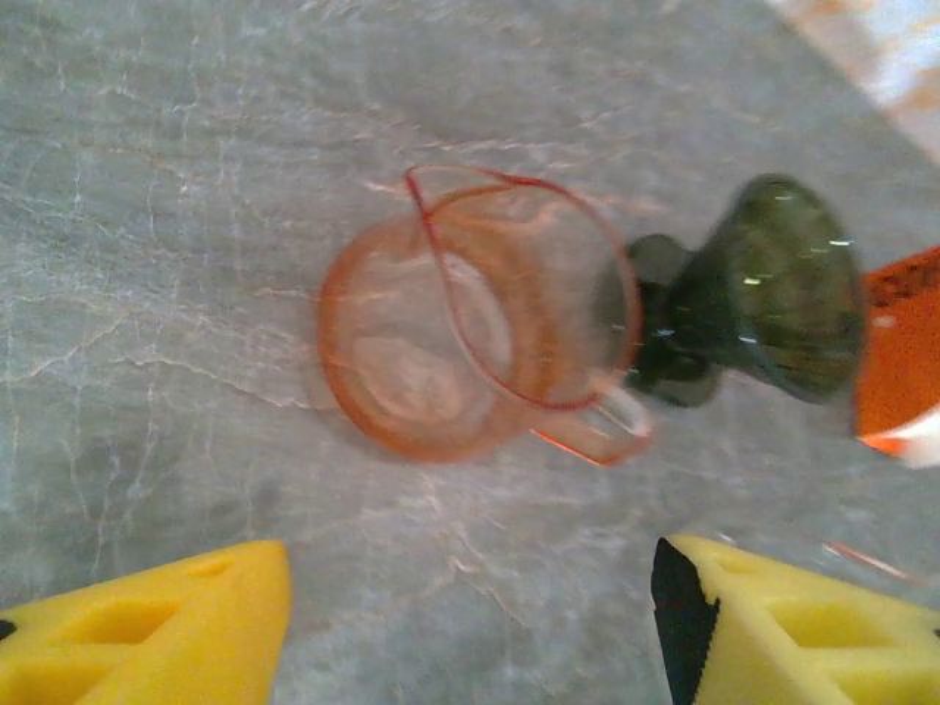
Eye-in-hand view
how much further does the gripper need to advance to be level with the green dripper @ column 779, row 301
roughly 214 millimeters
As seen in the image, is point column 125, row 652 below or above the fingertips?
below
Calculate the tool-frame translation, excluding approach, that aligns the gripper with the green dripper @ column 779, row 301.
right: 160 millimeters; down: 34 millimeters
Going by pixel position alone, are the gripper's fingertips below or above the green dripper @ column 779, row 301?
below
